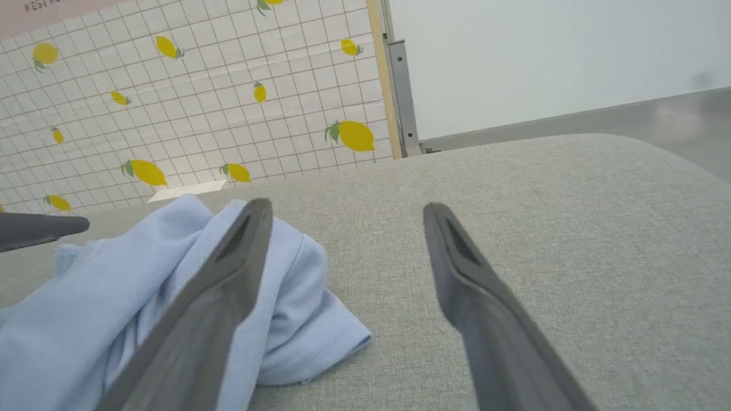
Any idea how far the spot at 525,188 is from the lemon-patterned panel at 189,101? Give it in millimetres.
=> 835 millimetres
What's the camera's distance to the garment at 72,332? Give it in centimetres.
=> 18.5 centimetres
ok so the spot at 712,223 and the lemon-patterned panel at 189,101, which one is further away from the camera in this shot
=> the lemon-patterned panel at 189,101
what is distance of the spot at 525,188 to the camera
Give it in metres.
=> 0.357 metres
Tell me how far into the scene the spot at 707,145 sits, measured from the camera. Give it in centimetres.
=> 103.6 centimetres
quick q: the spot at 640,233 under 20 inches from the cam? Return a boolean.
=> true
